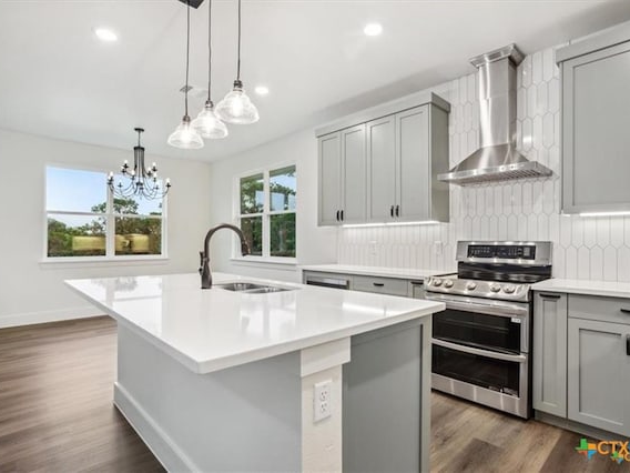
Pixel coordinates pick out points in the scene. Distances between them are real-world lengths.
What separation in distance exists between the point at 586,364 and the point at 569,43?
228cm

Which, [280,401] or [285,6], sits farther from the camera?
[285,6]

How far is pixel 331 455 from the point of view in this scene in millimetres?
1200

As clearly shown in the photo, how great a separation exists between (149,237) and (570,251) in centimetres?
603

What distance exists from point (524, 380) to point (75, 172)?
629 centimetres

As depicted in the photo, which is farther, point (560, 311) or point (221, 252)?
point (221, 252)

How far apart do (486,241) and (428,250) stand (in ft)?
1.90

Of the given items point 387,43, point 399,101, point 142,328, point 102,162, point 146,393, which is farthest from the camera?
point 102,162

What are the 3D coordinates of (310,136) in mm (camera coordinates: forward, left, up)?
(4947, 64, 1333)

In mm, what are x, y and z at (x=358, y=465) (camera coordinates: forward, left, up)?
(1388, -164, -855)

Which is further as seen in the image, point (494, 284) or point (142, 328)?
point (494, 284)

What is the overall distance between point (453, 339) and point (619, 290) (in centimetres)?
110

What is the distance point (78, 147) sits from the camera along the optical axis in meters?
5.68

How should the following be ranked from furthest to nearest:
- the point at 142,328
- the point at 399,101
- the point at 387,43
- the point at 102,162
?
the point at 102,162 > the point at 399,101 > the point at 387,43 > the point at 142,328

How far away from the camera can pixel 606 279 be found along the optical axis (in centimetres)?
258

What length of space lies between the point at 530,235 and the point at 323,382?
2.50m

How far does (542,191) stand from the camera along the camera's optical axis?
289 cm

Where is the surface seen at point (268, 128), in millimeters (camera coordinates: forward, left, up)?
(4965, 609, 1438)

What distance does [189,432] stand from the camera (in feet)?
6.17

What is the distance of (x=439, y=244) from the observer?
11.6 feet

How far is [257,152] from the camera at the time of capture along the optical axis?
19.4 ft

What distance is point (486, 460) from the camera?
203cm

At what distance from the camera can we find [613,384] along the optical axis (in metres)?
2.14
